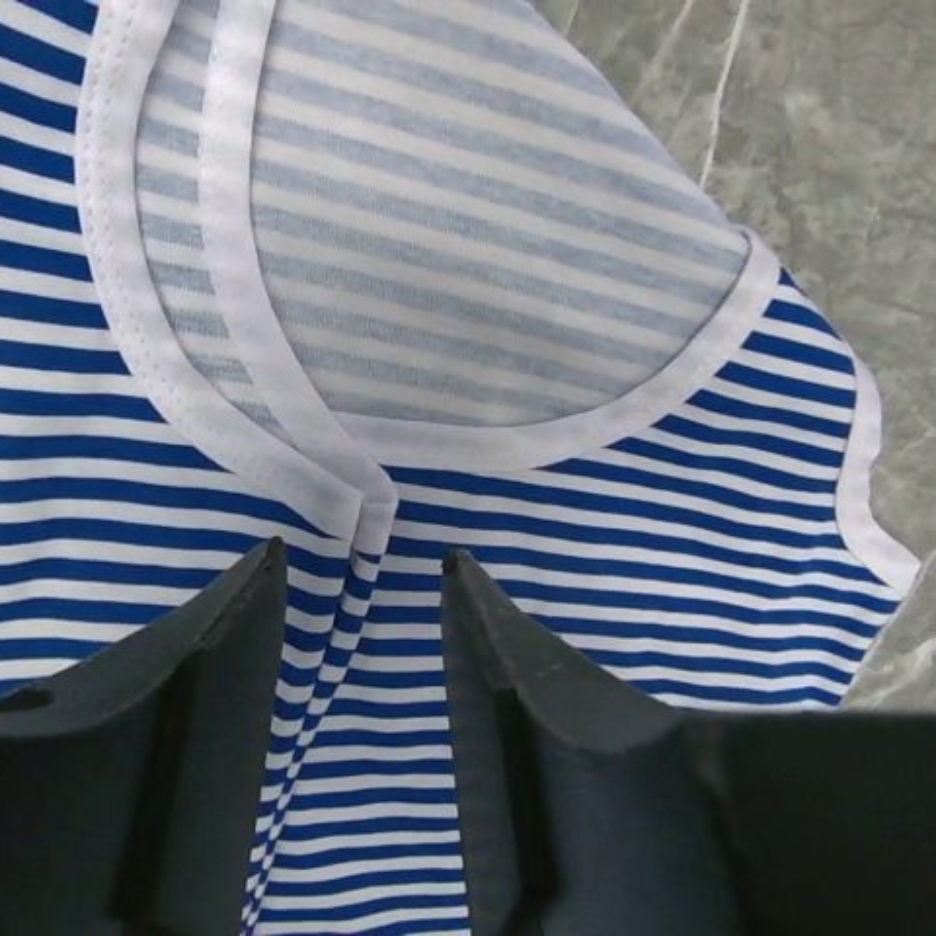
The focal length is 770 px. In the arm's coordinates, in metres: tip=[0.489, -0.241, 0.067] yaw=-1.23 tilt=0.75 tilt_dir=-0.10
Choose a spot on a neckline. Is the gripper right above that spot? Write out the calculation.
Neckline: at (342, 447)
Spot straight below the gripper: (300, 503)
Error right in the picture ~ 0.011 m
Error up in the picture ~ 0.014 m
Picture right, in the arm's axes = (cos(yaw), sin(yaw)) = (cos(-1.23), sin(-1.23)) = (0.334, -0.942)
Picture up, in the arm's axes = (-sin(yaw), cos(yaw)) = (0.942, 0.334)
Move = error right * picture right + error up * picture up = 0.011 * (0.334, -0.942) + 0.014 * (0.942, 0.334) = (0.017, -0.006) m
Goal = tip + move = (0.489, -0.241) + (0.017, -0.006) = (0.506, -0.247) m
Distance to move = sqrt(0.017**2 + (-0.006)**2) = 0.018 m
Lined up (within 0.02 m)? 0.018 < 0.02, so yes
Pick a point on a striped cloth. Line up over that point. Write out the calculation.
Striped cloth: at (679, 525)
Spot straight below the gripper: (300, 503)
Error right in the picture ~ 0.118 m
Error up in the picture ~ -0.015 m
Picture right, in the arm's axes = (cos(yaw), sin(yaw)) = (cos(-1.23), sin(-1.23)) = (0.334, -0.942)
Picture up, in the arm's axes = (-sin(yaw), cos(yaw)) = (0.942, 0.334)
Move = error right * picture right + error up * picture up = 0.118 * (0.334, -0.942) + (-0.015) * (0.942, 0.334) = (0.025, -0.116) m
Goal = tip + move = (0.489, -0.241) + (0.025, -0.116) = (0.514, -0.357) m
Distance to move = sqrt(0.025**2 + (-0.116)**2) = 0.119 m
Lined up already (within 0.02 m)? 0.119 >= 0.02, so no
